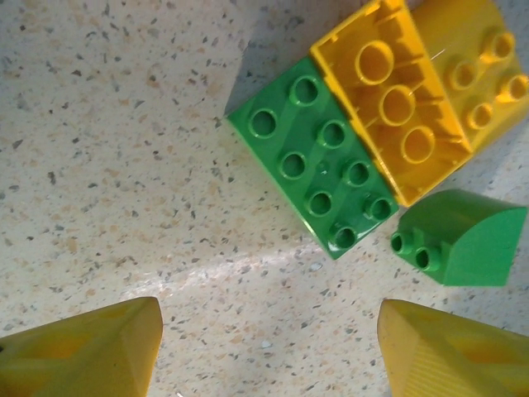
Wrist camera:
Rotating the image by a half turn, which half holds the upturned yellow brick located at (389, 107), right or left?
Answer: left
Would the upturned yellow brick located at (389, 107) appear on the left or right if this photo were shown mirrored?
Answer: left
